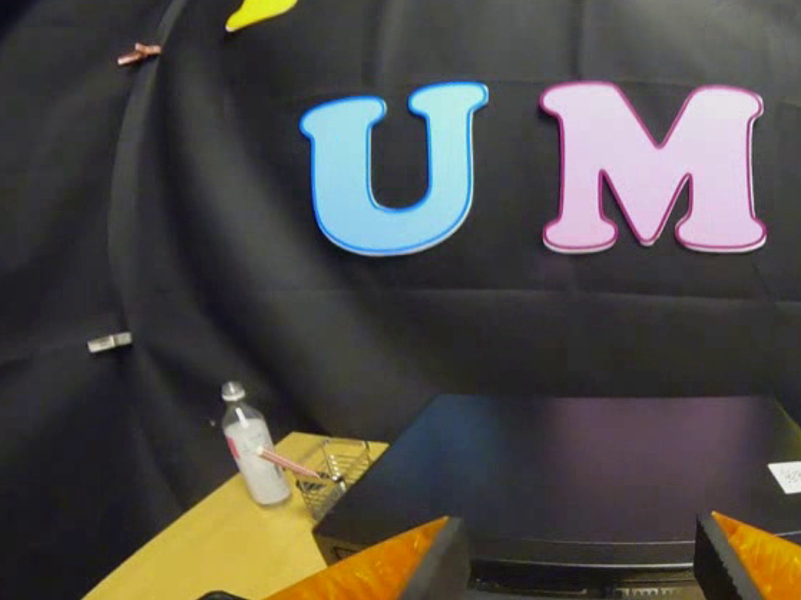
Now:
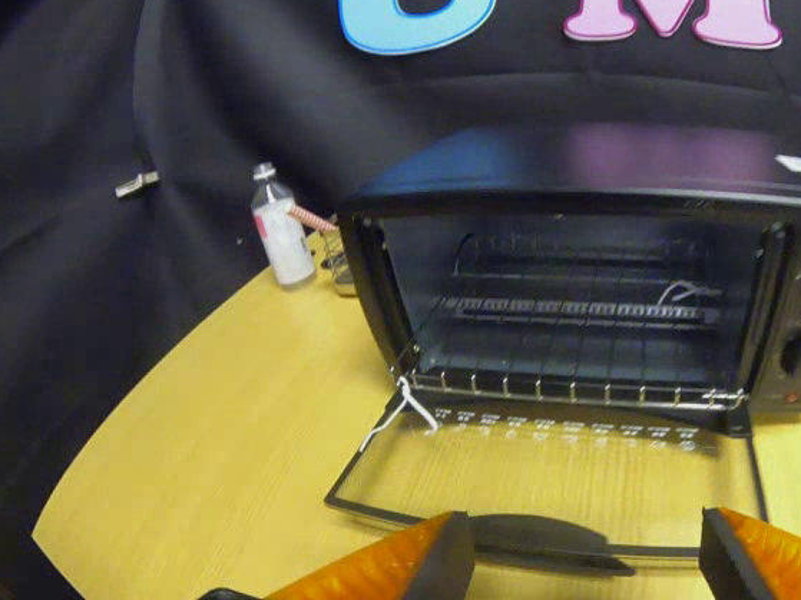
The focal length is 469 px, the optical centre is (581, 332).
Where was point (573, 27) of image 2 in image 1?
[553, 237]
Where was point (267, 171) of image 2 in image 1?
[236, 392]
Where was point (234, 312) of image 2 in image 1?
[215, 512]
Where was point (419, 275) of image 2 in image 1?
hidden
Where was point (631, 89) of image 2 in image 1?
[614, 307]
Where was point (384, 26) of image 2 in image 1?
[358, 218]
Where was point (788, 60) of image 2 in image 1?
[772, 259]
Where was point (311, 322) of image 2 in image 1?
[292, 548]
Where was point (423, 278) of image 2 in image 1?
hidden
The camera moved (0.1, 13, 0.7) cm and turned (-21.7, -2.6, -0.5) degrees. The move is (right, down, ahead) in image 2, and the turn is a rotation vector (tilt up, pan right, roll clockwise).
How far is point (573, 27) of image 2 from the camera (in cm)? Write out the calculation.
In image 1: (553, 237)
Lens distortion: too large to triangulate
Depth by eye ≈ 58.4 cm
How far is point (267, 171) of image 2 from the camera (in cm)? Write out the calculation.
In image 1: (236, 392)
Lens distortion: too large to triangulate
Depth by eye ≈ 44.3 cm
